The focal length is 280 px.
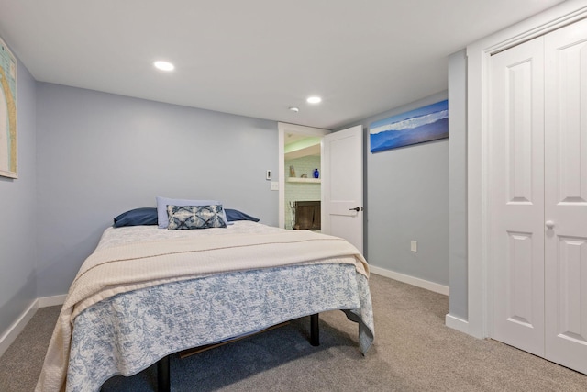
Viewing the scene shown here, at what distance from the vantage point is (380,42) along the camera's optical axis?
6.49 feet

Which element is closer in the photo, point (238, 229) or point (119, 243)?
point (119, 243)

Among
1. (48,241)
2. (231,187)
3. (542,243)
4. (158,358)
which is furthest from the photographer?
(231,187)

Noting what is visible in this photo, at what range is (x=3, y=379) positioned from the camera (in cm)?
152

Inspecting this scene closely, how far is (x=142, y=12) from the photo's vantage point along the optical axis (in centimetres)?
165

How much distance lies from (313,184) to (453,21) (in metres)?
5.56

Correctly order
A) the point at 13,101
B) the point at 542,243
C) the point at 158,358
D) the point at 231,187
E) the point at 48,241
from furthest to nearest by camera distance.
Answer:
the point at 231,187
the point at 48,241
the point at 13,101
the point at 542,243
the point at 158,358

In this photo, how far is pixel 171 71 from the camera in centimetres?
240

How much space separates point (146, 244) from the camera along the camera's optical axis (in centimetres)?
157

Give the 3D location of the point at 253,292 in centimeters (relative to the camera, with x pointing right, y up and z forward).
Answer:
(-21, -51, 147)

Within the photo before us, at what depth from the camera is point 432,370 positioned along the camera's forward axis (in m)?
1.59

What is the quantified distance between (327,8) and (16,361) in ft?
9.35

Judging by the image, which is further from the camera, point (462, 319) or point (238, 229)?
point (238, 229)

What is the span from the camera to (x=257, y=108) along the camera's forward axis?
3393 mm

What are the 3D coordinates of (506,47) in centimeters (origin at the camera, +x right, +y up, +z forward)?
(143, 99, 185)

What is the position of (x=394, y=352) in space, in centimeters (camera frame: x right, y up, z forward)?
(65, -101, 178)

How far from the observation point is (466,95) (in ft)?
6.70

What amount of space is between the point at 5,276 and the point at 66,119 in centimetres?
154

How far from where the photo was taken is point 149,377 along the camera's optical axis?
155cm

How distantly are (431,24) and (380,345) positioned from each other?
7.00 ft

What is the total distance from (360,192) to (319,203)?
331 centimetres

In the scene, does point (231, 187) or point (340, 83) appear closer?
point (340, 83)

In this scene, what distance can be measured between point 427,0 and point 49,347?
2480 mm
